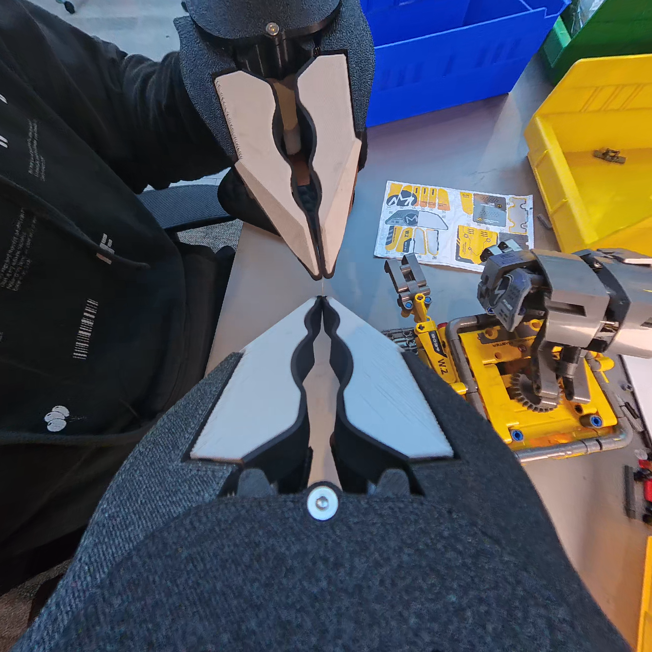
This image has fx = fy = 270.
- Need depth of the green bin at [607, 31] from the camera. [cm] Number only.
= 37.0
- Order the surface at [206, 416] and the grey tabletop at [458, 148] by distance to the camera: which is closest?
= surface at [206, 416]
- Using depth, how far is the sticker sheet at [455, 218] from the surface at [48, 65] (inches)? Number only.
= 17.1
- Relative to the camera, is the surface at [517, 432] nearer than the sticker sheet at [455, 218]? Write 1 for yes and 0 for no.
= 1
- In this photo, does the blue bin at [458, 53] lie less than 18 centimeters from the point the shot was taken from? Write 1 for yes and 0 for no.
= 0
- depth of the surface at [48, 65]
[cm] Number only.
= 23.5
